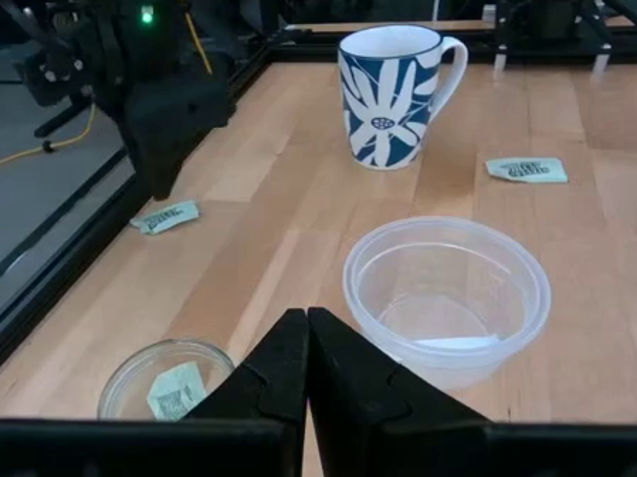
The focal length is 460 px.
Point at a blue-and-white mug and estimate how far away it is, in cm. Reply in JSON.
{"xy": [395, 100], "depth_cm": 36.9}
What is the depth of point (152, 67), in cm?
30.1
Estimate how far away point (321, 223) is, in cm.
37.8
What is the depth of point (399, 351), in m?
0.229
